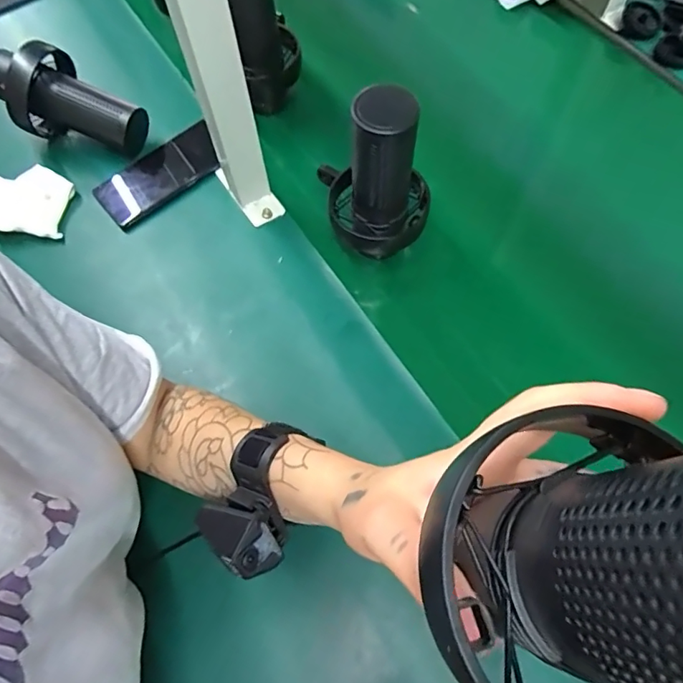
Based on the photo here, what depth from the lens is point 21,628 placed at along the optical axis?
21.0 centimetres

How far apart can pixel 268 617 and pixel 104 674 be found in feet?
0.629

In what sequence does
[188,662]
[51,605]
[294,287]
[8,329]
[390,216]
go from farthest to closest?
[294,287], [390,216], [188,662], [8,329], [51,605]

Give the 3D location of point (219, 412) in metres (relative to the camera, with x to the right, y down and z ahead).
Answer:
(-0.088, 0.051, 0.353)

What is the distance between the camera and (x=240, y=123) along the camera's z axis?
46.6 centimetres

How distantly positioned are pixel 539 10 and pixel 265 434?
0.710 meters

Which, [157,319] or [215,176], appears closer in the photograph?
[157,319]

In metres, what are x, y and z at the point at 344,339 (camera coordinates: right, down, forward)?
(0.003, -0.002, 0.496)

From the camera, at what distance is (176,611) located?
39.6cm

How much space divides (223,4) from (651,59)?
56.1cm

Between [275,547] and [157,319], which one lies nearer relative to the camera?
[275,547]

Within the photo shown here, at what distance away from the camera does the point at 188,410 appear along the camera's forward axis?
0.360 m

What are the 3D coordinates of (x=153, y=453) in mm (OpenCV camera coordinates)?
(-142, 85, 368)

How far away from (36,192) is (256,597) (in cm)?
49.3

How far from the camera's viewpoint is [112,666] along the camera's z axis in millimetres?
244

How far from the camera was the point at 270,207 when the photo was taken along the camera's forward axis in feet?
1.810

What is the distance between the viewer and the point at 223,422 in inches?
13.47

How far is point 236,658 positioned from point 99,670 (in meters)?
0.183

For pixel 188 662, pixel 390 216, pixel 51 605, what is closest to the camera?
pixel 51 605

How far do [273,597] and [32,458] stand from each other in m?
0.257

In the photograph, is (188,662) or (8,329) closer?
(8,329)

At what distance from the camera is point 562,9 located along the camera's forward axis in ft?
2.238

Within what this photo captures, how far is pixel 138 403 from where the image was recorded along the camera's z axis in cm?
35.1
